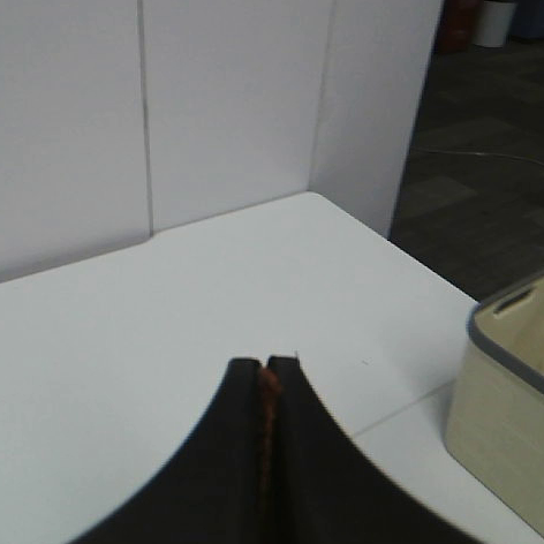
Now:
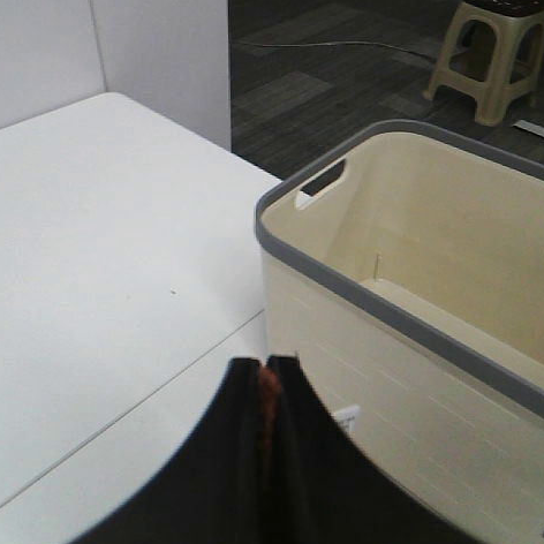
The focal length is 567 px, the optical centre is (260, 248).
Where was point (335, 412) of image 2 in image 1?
[507, 478]
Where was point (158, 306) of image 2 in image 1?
[356, 370]
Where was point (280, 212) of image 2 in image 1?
[484, 317]
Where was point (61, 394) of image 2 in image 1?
hidden
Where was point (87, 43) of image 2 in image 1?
[302, 153]
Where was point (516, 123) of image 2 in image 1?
out of view
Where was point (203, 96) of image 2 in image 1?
[375, 198]
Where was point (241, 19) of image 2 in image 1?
hidden
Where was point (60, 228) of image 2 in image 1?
[279, 296]
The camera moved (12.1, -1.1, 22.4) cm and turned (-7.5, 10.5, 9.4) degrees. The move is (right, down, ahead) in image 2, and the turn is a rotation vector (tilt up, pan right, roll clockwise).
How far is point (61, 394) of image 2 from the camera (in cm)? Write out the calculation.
In image 1: hidden, so can't triangulate
Estimated depth ≈ 57.0 cm
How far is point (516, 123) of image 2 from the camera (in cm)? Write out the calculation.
In image 1: out of view, so can't triangulate
Estimated depth ≈ 237.6 cm
